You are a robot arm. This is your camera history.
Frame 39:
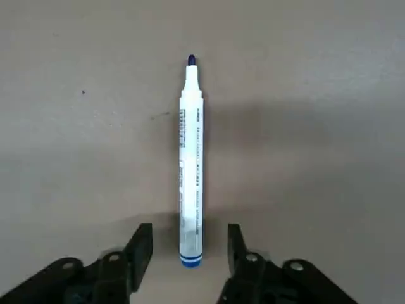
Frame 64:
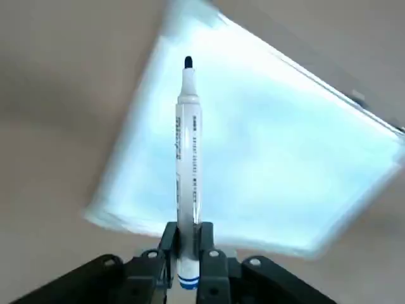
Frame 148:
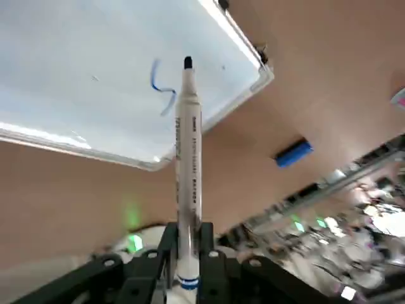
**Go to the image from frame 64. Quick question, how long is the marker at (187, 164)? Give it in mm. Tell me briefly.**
About 136 mm.

